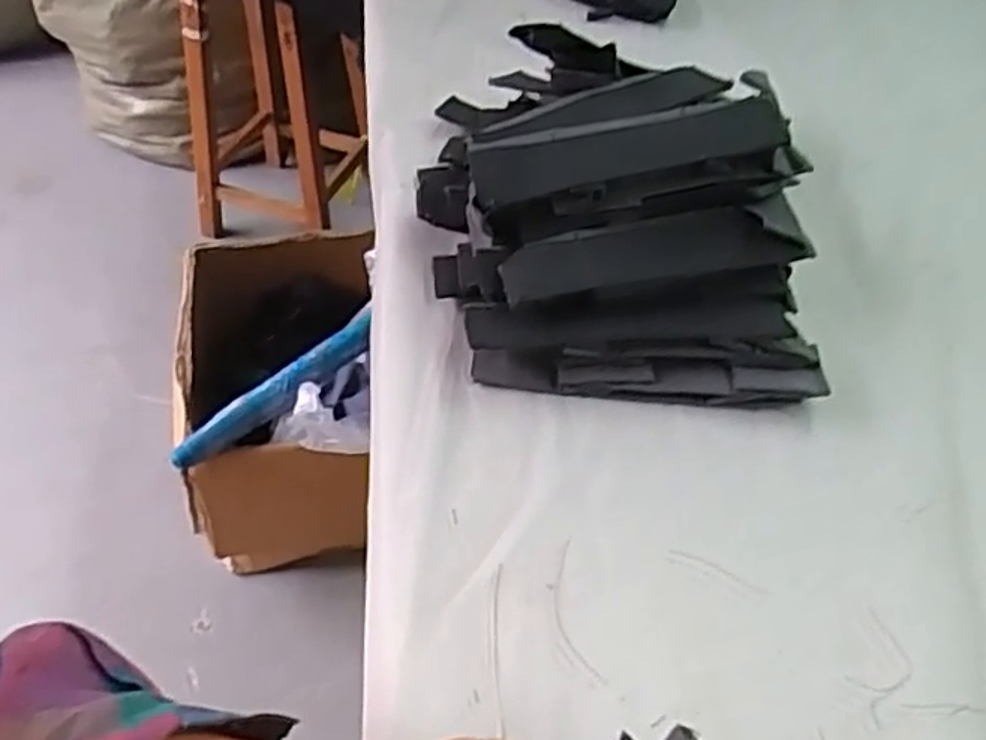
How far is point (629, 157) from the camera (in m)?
0.52
